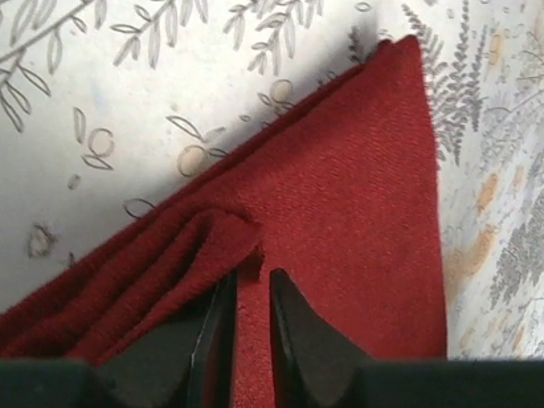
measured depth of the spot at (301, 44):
0.15 m.
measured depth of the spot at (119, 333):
0.12 m.
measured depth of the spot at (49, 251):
0.12 m.
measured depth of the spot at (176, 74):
0.13 m.
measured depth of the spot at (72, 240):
0.12 m.
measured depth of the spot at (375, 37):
0.18 m.
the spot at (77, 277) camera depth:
0.12 m.
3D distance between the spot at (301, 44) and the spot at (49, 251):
0.08 m.
